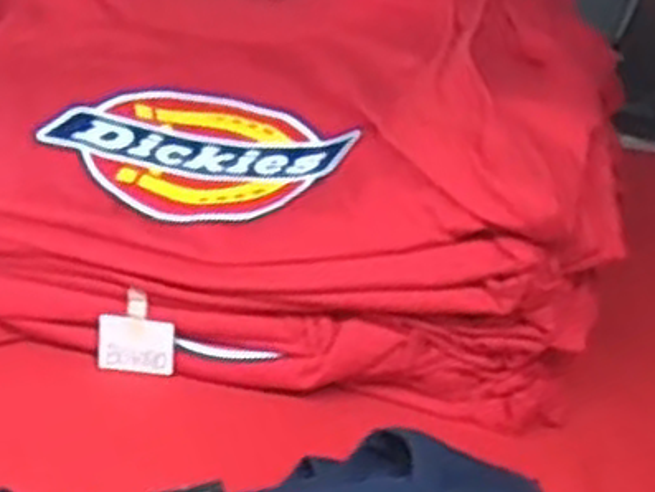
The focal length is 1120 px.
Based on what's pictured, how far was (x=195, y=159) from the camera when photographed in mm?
844

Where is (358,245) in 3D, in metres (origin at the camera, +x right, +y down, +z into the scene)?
(0.020, 0.000, 0.763)

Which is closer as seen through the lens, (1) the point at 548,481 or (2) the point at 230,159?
(1) the point at 548,481

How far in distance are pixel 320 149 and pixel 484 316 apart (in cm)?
19.1

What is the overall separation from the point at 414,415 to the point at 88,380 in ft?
0.753

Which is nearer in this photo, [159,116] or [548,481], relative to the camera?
[548,481]

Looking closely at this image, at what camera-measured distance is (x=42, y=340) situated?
2.578 feet

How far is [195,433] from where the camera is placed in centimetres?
77.5

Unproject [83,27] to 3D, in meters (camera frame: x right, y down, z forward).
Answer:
(-0.198, -0.178, 0.900)

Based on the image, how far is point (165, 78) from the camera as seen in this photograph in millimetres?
875

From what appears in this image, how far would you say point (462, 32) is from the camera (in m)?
0.860

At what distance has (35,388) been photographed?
0.750m

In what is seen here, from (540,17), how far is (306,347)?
0.331m

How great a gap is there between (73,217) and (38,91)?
0.119m

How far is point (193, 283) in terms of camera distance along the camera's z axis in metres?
0.781

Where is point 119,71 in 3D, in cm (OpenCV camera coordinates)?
(-16.3, -13.7, 87.2)

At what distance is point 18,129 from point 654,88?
885 mm

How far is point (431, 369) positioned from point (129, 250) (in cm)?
22.5

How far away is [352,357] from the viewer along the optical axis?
0.776m

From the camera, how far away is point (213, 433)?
2.558 ft
